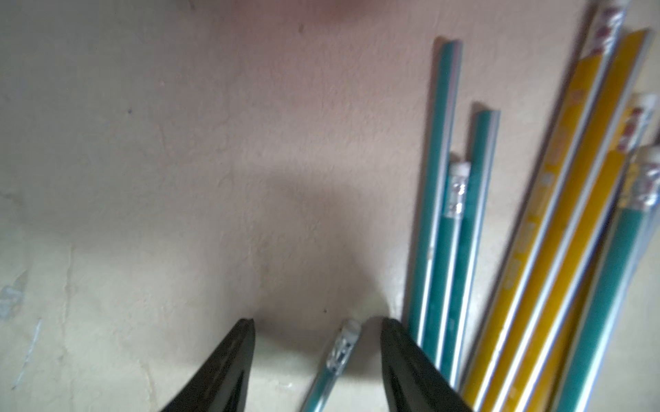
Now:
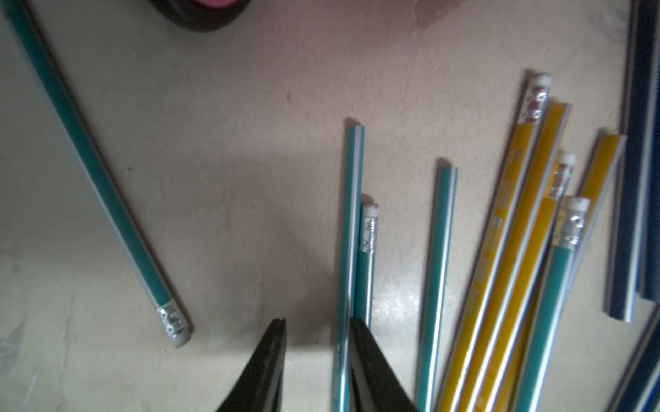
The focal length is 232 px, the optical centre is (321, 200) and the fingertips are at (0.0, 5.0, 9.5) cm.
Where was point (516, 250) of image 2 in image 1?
[569, 213]
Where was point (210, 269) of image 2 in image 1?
[212, 224]
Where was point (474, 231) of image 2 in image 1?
[515, 191]
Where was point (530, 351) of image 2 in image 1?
[580, 338]
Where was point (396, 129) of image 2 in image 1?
[426, 68]
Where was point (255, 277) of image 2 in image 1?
[259, 235]
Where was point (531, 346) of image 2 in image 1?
[582, 331]
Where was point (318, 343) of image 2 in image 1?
[327, 312]
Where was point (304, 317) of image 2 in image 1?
[312, 281]
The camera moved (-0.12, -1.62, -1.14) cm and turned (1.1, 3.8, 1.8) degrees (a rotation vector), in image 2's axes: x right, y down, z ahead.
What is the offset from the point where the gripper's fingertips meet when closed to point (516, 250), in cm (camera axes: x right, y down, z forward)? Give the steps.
Same point in image 1: (569, 213)
Lens distortion: small
Without the rotation = (569, 213) rotated by (-1.1, -3.8, -1.8) degrees = (539, 209)
Shift in y = 209 - 250 = -41 px
Pixels from centre = 209 - 200 = 9 px
Depth = (focal length * move down - pixels from centre * move ahead) / shift = (232 * (-1.62) - 9 * (-1.14)) / (-41) = (-375.84 - (-10.26)) / (-41) = -365.58 / (-41) = 8.9 cm
Right of the camera = (x - centre x) * depth / focal length = (516 - 321) * 8.9 / 232 = 7.5 cm
Down from the camera = (y - centre y) * depth / focal length = (250 - 200) * 8.9 / 232 = 1.9 cm
From the fingertips = (right, down, depth) - fingertips = (7.5, 1.9, 8.9) - (0.0, 5.0, 9.5) = (7.5, -3.1, -0.6) cm
Would the fingertips close on that exact spot? no
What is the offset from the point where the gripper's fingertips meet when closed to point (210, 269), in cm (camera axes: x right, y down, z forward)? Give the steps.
Same point in image 1: (212, 224)
Lens distortion: small, but non-square pixels can throw off triangulation
Estimated depth ≈ 10.2 cm
Right of the camera ≈ -4.9 cm
Down from the camera ≈ 2.8 cm
From the fingertips = (right, down, depth) - fingertips = (-4.9, 2.8, 10.2) - (0.0, 5.0, 9.5) = (-4.9, -2.2, 0.7) cm
Would the fingertips close on that exact spot? no
